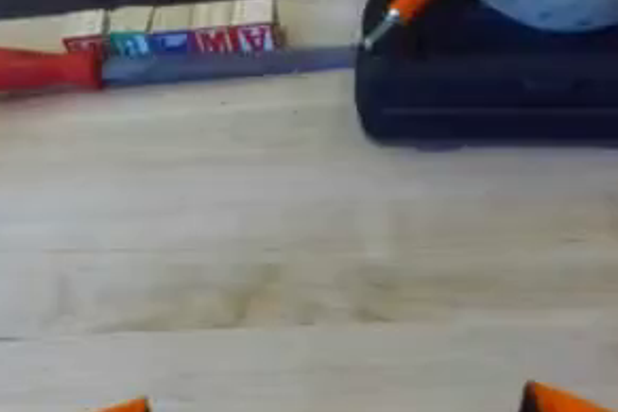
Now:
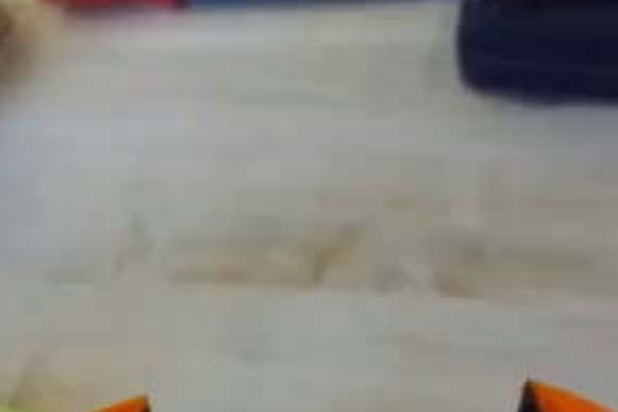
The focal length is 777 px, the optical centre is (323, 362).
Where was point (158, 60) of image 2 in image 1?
[76, 139]
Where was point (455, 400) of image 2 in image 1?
out of view
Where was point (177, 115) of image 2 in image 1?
[96, 185]
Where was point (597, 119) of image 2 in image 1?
[487, 159]
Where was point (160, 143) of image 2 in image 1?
[81, 210]
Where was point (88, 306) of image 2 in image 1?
[14, 365]
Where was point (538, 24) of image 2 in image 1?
[422, 75]
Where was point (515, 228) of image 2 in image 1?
[422, 257]
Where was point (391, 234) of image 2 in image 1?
[308, 273]
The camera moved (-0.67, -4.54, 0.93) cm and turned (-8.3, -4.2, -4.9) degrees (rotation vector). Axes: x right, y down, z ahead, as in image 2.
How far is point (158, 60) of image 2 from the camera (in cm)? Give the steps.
Same point in image 1: (76, 139)
Lens distortion: small
Corrected for the turn = (76, 139) rotated by (8.3, 4.2, 4.9) degrees = (151, -2)
Parallax in y = -2 − 60 = -62 px
Pixels from centre = -2 − 362 = -364 px
Depth = (focal length × move down − pixels from centre × move ahead) ÷ parallax = (777 × (-4.54) − (-364) × 0.93) ÷ (-62) = (-3527.58 − (-338.52)) ÷ (-62) = -3189.06 ÷ (-62) = 51.4 cm
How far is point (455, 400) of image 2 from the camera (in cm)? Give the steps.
Same point in image 1: out of view, so can't triangulate
Depth ≈ 39.4 cm
